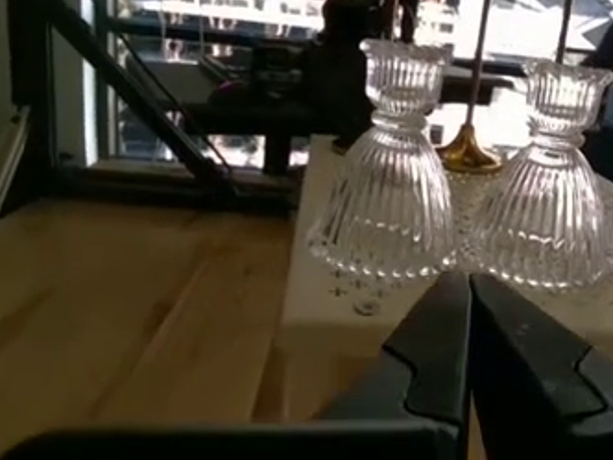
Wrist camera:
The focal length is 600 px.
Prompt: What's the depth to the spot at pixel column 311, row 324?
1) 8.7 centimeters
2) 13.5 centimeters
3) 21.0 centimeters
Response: 3)

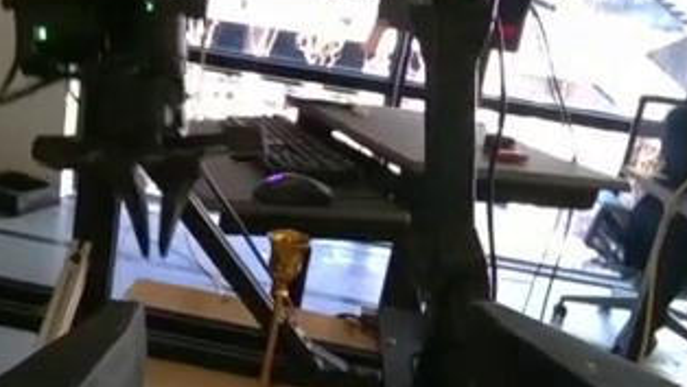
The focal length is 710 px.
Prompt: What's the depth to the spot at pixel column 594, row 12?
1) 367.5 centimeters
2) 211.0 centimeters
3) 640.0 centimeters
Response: 1)

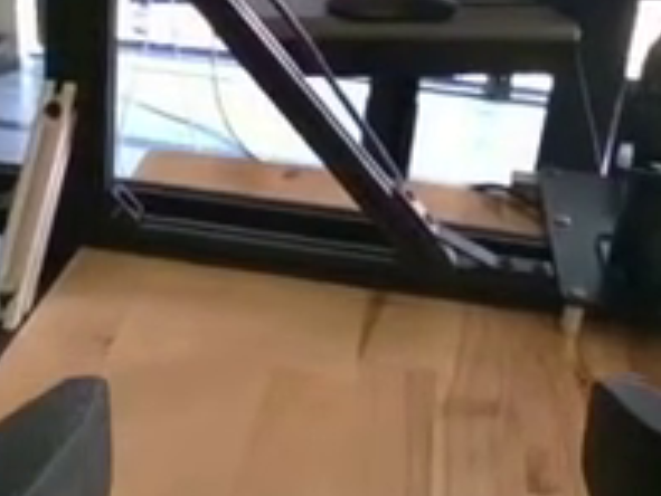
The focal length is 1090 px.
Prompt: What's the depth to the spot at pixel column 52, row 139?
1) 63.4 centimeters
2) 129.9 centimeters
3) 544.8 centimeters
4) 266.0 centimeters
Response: 1)

